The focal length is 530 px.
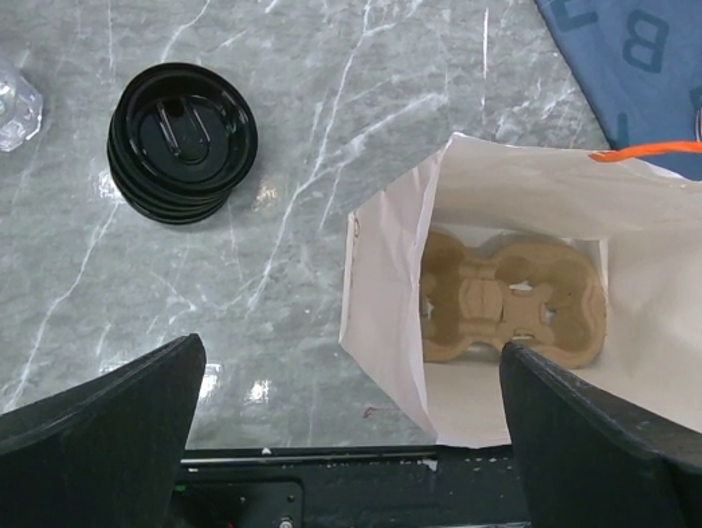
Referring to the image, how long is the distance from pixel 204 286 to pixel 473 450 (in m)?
0.28

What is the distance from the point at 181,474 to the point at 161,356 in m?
0.36

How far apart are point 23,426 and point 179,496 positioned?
37.1cm

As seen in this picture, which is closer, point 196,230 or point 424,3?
point 196,230

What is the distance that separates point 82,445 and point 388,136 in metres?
0.41

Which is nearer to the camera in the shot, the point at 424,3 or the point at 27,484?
the point at 27,484

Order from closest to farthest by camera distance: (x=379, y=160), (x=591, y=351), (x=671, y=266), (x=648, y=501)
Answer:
(x=648, y=501) → (x=671, y=266) → (x=591, y=351) → (x=379, y=160)

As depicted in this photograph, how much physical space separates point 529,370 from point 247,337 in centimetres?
34.9

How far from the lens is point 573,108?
486 millimetres

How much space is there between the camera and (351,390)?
17.85 inches

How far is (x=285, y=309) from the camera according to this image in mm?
446

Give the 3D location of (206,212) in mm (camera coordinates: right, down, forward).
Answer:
(-108, -38, 399)

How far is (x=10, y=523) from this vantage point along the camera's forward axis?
0.07m

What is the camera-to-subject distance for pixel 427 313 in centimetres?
44.4

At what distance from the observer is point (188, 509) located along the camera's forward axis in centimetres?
39.4

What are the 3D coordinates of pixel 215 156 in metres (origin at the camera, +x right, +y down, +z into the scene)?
(-0.095, -0.075, 0.375)

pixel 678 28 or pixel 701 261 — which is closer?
pixel 701 261

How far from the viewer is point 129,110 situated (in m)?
0.34

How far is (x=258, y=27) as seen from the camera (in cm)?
44.4

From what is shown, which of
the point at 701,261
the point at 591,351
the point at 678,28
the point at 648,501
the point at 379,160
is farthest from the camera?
the point at 678,28

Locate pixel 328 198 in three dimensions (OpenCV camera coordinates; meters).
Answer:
(-0.019, -0.056, 0.452)

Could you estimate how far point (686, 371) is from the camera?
324 millimetres

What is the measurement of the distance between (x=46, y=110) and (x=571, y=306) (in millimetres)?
455
